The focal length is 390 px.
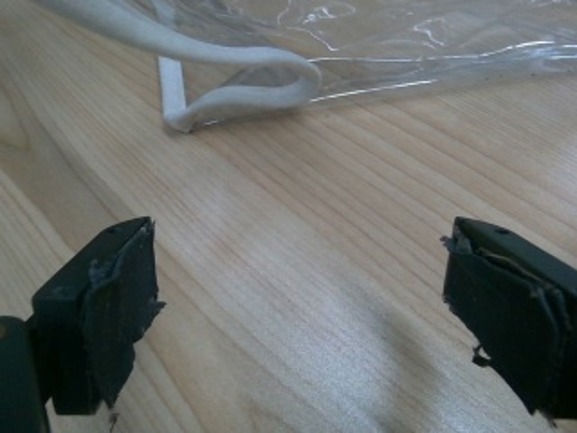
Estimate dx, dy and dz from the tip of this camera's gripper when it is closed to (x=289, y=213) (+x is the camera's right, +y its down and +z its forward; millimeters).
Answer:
(-2, -10, 31)

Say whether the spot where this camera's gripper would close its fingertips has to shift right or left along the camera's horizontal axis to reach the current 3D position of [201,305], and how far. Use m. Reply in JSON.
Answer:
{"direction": "left", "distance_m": 0.030}

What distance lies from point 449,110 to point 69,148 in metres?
0.17

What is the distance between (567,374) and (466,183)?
9.9 centimetres

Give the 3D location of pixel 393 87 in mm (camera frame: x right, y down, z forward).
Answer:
(49, -60, 186)

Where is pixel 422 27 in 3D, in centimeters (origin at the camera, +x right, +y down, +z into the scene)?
(7.2, -10.1, 21.4)

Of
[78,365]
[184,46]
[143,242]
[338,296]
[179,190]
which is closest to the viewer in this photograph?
[78,365]

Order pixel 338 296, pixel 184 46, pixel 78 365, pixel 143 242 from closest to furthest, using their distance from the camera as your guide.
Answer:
pixel 78 365
pixel 143 242
pixel 184 46
pixel 338 296

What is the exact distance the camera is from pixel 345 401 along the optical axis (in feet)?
0.35

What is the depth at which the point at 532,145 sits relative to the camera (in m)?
0.17

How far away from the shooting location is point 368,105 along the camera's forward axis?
7.03 inches

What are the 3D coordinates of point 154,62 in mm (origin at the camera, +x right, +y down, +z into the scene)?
(-69, -79, 196)

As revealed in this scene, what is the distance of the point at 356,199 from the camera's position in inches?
5.84

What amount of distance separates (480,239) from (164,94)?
0.14 m

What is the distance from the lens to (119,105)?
17.7 cm

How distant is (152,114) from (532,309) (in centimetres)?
15.9

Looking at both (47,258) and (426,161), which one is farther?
(426,161)

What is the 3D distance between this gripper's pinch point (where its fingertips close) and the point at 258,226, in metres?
0.03

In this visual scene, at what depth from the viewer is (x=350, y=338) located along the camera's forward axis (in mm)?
119

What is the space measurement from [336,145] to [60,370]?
129 millimetres

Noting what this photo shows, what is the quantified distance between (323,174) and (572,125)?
0.11 metres

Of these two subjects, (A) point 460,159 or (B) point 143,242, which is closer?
(B) point 143,242

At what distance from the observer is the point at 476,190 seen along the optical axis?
152 millimetres

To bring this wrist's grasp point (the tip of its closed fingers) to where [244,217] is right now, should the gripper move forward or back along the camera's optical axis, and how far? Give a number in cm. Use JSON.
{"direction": "forward", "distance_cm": 3.0}

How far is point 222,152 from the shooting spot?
0.16 m

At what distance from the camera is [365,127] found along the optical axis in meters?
0.17

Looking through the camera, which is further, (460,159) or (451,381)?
(460,159)
